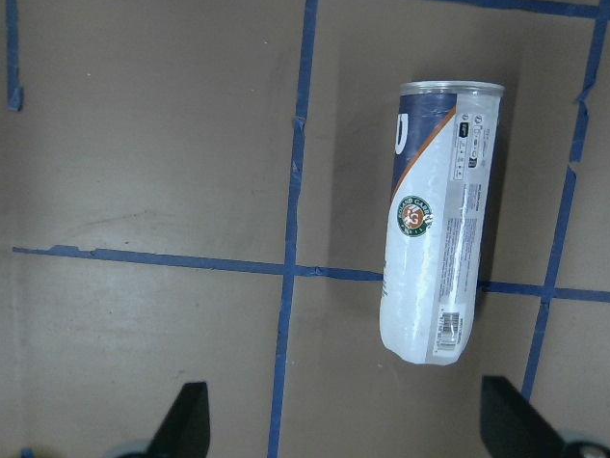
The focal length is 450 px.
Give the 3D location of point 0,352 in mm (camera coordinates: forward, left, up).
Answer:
(426, 289, -117)

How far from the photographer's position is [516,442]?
0.396 feet

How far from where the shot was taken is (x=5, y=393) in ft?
1.428

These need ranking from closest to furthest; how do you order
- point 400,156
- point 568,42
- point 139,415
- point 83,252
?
point 400,156
point 568,42
point 83,252
point 139,415

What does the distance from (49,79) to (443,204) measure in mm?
335

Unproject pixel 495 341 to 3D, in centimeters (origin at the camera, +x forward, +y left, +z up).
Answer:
(41.7, -18.0, -10.6)

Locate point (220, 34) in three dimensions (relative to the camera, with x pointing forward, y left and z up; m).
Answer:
(0.364, 0.069, 0.159)

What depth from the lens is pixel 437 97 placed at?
0.305 metres

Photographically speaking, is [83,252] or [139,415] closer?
[83,252]

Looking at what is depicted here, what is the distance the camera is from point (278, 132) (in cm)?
37.9

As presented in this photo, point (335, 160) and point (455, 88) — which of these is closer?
point (455, 88)

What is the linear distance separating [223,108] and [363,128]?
0.120 meters

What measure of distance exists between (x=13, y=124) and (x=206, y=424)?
355mm

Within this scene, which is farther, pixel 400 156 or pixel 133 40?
pixel 133 40

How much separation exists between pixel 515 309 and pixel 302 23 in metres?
0.316

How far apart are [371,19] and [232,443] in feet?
1.346

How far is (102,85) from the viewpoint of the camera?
37.3 cm

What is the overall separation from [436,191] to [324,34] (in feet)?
0.524

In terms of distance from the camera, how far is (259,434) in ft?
1.445

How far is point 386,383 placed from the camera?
0.427 meters

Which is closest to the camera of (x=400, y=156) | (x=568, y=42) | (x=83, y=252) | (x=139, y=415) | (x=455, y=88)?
(x=455, y=88)

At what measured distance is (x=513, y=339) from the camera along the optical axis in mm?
416

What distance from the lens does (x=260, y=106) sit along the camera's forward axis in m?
0.375
